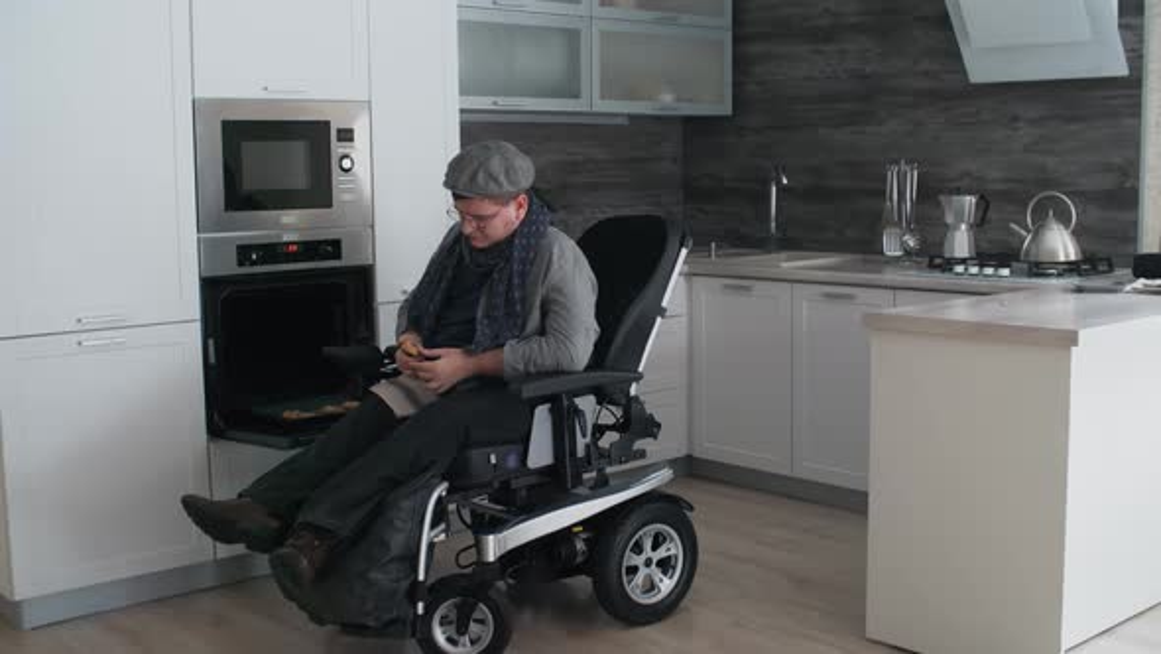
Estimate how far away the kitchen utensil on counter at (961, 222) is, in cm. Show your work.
Edge pixels: (963, 193), (963, 260)
Real span ≈ 22.3 cm
Span in the image = 260 - 193 = 67 px
Focal length ≈ 1430 px
Depth = focal length × real span / span in the image = 1430 × 22.3 / 67 = 476.0 cm
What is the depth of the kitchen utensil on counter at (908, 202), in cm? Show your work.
Edge pixels: (908, 161), (911, 254)
Real span ≈ 33.5 cm
Span in the image = √((911 - 908)² + (254 - 161)²) = 93 px
Depth = focal length × real span / span in the image = 1430 × 33.5 / 93 = 515.1 cm
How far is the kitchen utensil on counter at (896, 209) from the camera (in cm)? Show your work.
Edge pixels: (901, 161), (895, 257)
Real span ≈ 34.4 cm
Span in the image = √((901 - 895)² + (257 - 161)²) = 96 px
Depth = focal length × real span / span in the image = 1430 × 34.4 / 96 = 512.4 cm
